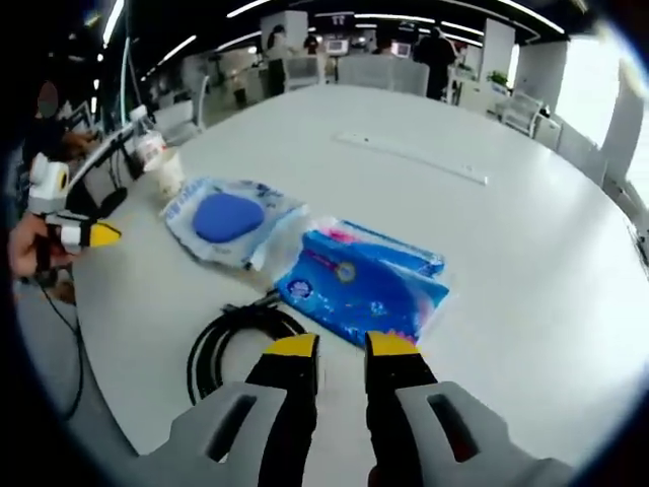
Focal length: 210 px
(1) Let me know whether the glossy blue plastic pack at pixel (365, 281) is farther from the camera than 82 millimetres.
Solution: yes
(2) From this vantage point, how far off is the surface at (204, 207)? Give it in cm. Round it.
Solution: 25 centimetres
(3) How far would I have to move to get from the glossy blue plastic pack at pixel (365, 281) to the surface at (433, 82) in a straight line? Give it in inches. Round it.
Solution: 106 inches
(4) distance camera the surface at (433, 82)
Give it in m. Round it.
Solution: 1.82 metres
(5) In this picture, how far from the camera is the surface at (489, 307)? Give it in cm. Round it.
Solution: 16 centimetres
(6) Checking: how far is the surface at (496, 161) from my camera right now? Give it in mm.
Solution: 352 millimetres
